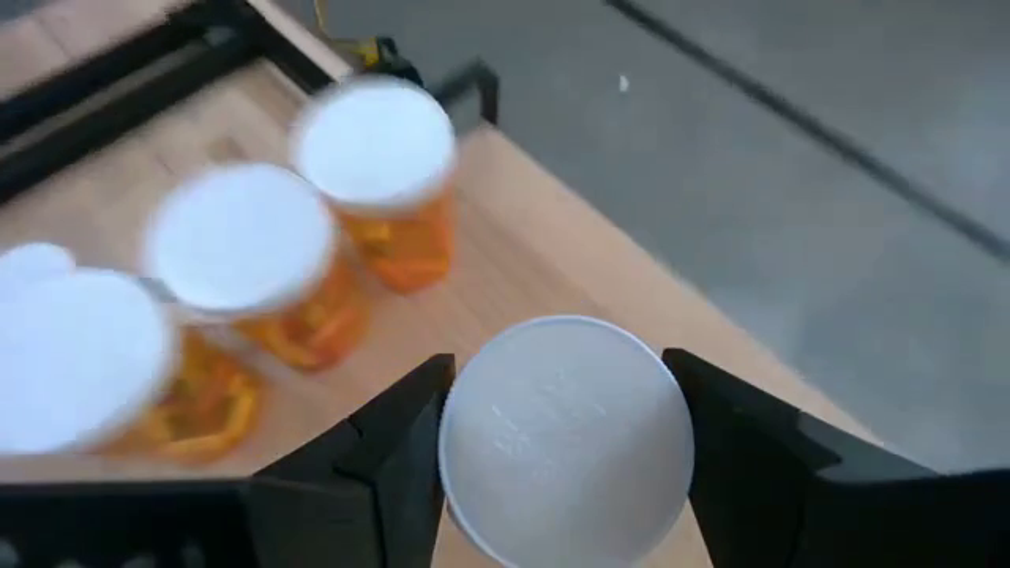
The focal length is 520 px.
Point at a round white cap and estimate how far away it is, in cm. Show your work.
Pixel: (240, 239)
Endpoints: (180, 300), (301, 179)
Size in pixels = √((301 − 180)² + (300 − 179)²) = 171 px
True size ≈ 4.3 cm
Depth = focal length × true size ÷ size in pixels = 520 × 4.3 ÷ 171 = 13.1 cm
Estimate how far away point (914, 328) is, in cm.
130.4
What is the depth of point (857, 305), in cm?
132.2
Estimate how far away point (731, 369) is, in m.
0.191
